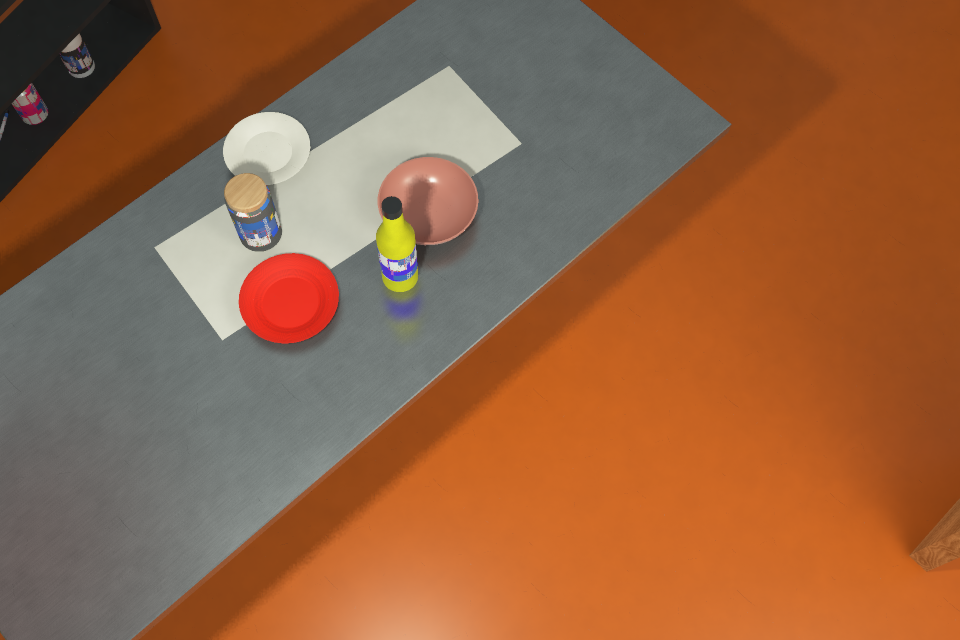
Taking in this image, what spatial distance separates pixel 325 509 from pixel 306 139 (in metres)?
0.830

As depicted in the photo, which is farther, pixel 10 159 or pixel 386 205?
pixel 10 159

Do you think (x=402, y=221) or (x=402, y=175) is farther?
(x=402, y=175)

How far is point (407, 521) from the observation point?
2190 mm

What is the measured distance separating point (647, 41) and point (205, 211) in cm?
144.8

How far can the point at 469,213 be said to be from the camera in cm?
172.4

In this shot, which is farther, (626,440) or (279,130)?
(626,440)

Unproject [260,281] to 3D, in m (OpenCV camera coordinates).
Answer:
(-0.360, -0.063, 1.679)

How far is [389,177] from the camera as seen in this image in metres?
1.731

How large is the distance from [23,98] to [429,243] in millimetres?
1349

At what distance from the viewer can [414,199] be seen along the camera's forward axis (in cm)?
175.6

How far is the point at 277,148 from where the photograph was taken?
1793mm

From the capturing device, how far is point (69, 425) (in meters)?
1.586

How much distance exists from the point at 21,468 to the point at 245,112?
1.297 metres

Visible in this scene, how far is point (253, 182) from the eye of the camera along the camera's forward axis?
63.10 inches

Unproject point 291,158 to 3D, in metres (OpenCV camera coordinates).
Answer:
(-0.328, -0.281, 1.783)

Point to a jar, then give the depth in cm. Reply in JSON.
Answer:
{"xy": [252, 212], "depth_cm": 160.0}

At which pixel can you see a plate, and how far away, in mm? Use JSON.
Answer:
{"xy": [288, 298], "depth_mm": 1676}

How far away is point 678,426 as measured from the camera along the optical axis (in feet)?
7.503
